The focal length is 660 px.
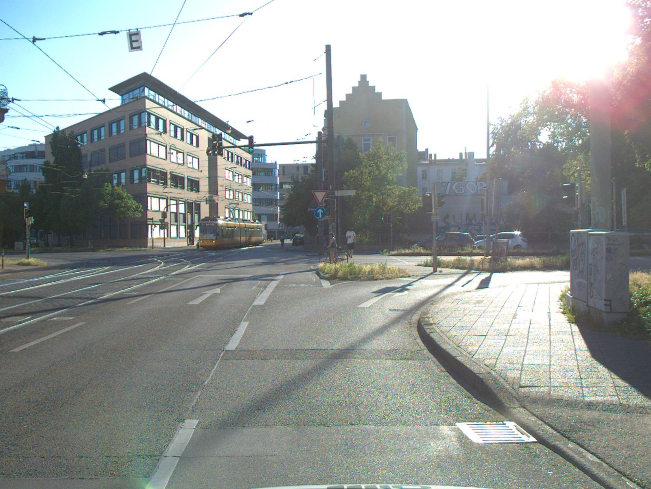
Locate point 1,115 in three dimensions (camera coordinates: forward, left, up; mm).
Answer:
(34478, 16791, 6328)

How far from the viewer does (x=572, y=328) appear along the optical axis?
9581mm

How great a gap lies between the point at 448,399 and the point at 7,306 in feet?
39.9

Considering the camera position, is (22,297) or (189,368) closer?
(189,368)

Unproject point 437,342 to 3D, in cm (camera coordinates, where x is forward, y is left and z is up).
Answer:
(939, -160, -134)

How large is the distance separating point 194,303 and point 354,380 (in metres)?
8.56

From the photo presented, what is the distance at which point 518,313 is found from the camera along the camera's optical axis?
38.3 ft

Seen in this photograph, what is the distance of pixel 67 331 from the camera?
35.5 feet

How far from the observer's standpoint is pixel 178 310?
1376 cm

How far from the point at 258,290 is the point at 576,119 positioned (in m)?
69.8

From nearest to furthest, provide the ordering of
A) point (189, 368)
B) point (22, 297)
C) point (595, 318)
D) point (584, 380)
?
point (584, 380) < point (189, 368) < point (595, 318) < point (22, 297)

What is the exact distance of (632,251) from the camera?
9.53 m

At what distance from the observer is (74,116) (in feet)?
121

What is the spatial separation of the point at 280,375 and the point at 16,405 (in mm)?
2658

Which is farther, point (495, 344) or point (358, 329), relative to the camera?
point (358, 329)

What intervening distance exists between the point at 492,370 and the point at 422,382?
0.76 meters

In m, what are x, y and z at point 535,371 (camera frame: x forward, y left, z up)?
(6.92, -2.22, -1.28)

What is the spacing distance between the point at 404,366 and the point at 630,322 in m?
3.59

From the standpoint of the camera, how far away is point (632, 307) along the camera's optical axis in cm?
961

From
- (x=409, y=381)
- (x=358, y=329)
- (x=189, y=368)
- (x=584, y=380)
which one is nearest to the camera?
(x=584, y=380)

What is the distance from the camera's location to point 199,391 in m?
6.67

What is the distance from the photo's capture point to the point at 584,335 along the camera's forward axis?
29.5 ft

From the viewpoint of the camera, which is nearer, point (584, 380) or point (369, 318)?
point (584, 380)
